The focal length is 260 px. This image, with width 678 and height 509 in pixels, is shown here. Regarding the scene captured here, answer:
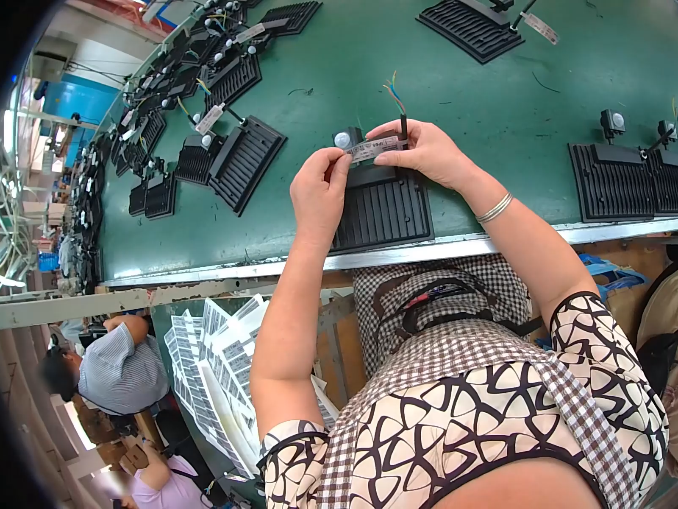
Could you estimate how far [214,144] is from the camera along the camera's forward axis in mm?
500

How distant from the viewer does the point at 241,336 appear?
45.4 centimetres

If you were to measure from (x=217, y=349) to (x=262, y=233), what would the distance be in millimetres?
274

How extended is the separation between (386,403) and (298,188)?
249 millimetres

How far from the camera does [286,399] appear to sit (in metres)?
0.27

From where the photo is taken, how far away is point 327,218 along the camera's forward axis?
308 mm

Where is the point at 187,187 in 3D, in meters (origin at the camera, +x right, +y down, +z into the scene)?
(-0.423, -0.179, 0.614)

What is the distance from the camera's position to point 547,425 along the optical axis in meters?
0.12

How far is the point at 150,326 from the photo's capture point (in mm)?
807

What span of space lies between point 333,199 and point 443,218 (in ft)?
0.54

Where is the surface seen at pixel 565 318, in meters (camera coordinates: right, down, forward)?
(0.244, 0.072, 0.197)

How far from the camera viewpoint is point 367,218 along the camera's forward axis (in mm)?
375

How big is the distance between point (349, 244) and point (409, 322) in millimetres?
170

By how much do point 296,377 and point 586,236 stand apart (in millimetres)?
459

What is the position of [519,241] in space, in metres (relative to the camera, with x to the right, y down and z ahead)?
(0.206, -0.016, 0.247)

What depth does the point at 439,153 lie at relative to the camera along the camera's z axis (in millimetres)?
267

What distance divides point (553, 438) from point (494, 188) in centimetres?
26.3

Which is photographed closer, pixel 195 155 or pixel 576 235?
pixel 576 235

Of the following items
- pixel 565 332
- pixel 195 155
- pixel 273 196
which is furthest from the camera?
pixel 195 155

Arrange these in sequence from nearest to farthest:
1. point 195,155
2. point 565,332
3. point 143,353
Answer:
point 565,332, point 195,155, point 143,353

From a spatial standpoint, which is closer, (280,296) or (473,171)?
(473,171)

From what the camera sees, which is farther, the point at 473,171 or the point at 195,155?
the point at 195,155

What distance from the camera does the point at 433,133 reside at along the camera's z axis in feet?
0.89
